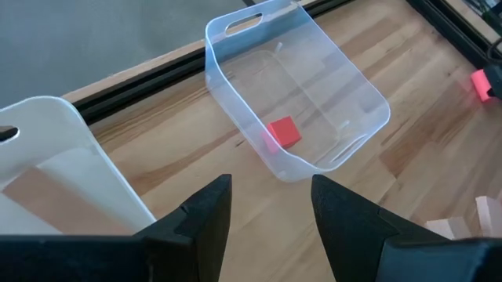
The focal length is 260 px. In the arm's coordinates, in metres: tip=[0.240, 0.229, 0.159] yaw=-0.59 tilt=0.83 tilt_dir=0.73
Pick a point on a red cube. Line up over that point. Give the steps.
Red cube: at (282, 132)
Going straight down, the gripper lands at: (218, 233)
Gap right in the picture ≈ 0.063 m
Gap up in the picture ≈ 0.107 m
Picture right, in the arm's axes = (cos(yaw), sin(yaw)) = (cos(-0.59), sin(-0.59)) = (0.831, -0.556)
Picture up, in the arm's axes = (-sin(yaw), cos(yaw)) = (0.556, 0.831)
Move = gap right × picture right + gap up × picture up = 0.063 × (0.831, -0.556) + 0.107 × (0.556, 0.831) = (0.112, 0.054) m
New position = tip + move = (0.240, 0.229) + (0.112, 0.054) = (0.352, 0.283) m
Length of the move = √(0.112² + 0.054²) = 0.124 m
Lined up before the move (within 0.02 m)? 0.124 ≥ 0.02, so no
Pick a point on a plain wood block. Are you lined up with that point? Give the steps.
Plain wood block: at (449, 228)
Going straight down, the gripper lands at: (218, 233)
Gap right in the picture ≈ 0.281 m
Gap up in the picture ≈ 0.009 m
Picture right, in the arm's axes = (cos(yaw), sin(yaw)) = (cos(-0.59), sin(-0.59)) = (0.831, -0.556)
Picture up, in the arm's axes = (-sin(yaw), cos(yaw)) = (0.556, 0.831)
Move = gap right × picture right + gap up × picture up = 0.281 × (0.831, -0.556) + 0.009 × (0.556, 0.831) = (0.239, -0.149) m
New position = tip + move = (0.240, 0.229) + (0.239, -0.149) = (0.479, 0.080) m
Length of the move = √(0.239² + (-0.149)²) = 0.282 m
Lined up (within 0.02 m)? 0.282 ≥ 0.02, so no
